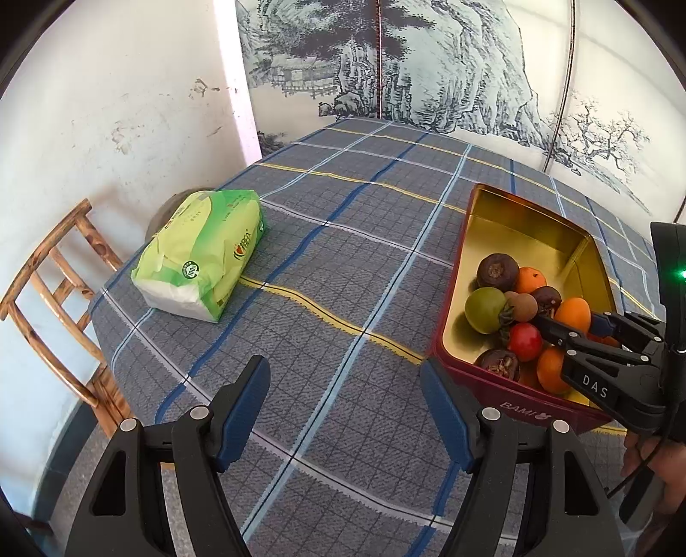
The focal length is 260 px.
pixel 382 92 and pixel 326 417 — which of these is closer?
pixel 326 417

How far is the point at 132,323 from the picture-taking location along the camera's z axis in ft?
0.687

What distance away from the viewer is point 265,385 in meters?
0.101

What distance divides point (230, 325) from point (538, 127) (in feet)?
2.550

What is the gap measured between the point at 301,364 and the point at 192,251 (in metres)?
0.130

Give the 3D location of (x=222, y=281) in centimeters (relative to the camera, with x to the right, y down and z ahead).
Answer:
(-10.4, -0.7, 20.9)

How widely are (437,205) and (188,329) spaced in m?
0.320

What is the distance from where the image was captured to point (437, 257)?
0.837 feet

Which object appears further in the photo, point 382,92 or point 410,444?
point 382,92

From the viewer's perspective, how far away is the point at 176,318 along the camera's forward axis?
214mm

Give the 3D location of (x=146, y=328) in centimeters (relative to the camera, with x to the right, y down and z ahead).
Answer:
(-19.6, 3.8, 20.6)

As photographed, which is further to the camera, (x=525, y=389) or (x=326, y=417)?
(x=326, y=417)

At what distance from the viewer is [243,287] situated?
0.781ft

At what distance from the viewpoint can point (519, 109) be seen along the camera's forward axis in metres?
0.430

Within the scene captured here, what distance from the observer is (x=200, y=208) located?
0.215 meters

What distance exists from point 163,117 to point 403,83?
739 millimetres

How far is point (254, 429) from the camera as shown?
0.155 metres

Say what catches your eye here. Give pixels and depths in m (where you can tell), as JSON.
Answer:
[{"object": "tin", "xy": [515, 399], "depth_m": 0.130}, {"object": "wooden chair", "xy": [56, 300]}, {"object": "painted screen", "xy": [429, 64]}]
